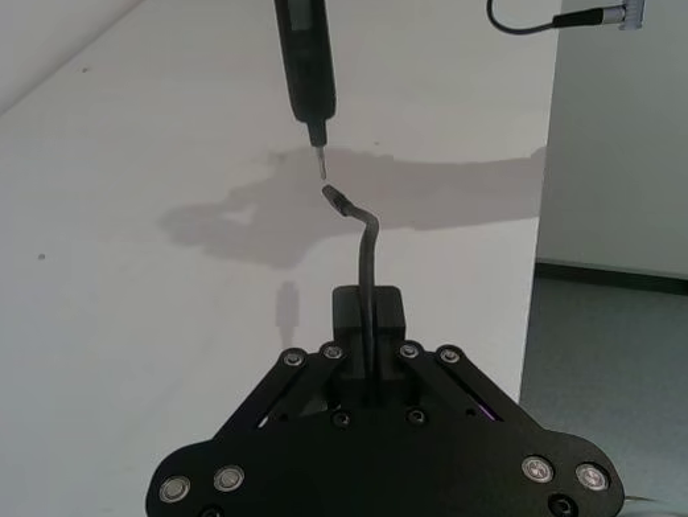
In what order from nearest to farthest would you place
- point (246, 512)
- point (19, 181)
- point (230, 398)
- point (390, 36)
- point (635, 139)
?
point (246, 512), point (230, 398), point (19, 181), point (390, 36), point (635, 139)

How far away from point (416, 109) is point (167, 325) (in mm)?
332

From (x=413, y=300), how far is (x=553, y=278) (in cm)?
119.3

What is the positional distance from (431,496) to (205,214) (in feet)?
1.26

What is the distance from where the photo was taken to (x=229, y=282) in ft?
1.30

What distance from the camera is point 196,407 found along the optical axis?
32.7cm

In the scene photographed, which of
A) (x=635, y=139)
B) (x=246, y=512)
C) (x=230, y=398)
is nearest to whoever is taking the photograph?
(x=246, y=512)

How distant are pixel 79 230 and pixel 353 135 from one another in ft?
0.87

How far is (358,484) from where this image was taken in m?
0.10

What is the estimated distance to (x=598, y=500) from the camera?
100 mm

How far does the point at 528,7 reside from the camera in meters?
0.68

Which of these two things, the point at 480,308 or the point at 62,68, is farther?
the point at 62,68

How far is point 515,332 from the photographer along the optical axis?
0.35 meters

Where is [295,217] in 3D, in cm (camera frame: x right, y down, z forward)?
(-4.1, -3.4, 44.1)

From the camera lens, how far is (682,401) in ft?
3.84

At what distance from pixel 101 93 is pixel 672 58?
3.221ft

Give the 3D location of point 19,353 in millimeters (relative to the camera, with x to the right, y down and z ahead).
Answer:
(-227, 67, 362)

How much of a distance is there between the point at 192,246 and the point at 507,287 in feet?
0.82

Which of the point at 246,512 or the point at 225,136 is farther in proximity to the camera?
the point at 225,136

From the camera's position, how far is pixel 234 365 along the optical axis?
0.35 meters

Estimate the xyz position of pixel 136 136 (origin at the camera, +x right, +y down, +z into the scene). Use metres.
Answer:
(-0.213, -0.125, 0.537)

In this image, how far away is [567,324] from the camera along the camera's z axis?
1333 mm

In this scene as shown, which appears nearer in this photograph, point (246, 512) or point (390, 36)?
point (246, 512)
